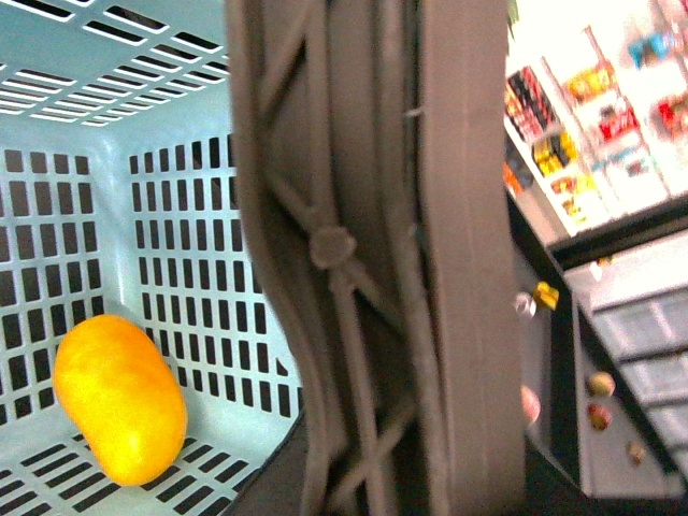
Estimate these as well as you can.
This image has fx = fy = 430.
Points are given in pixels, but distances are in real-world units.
| line length the spot at pixel [55, 144] to the spot at pixel [268, 401] | 22.1 centimetres. |
| line length the spot at pixel [306, 55] to the spot at pixel [211, 267] | 24.6 centimetres. |
| line length the spot at pixel [82, 436] to the spot at pixel [43, 371] | 5.2 centimetres. |
| farther target (the spot at pixel [211, 267], the spot at pixel [306, 55]) | The spot at pixel [211, 267]. |
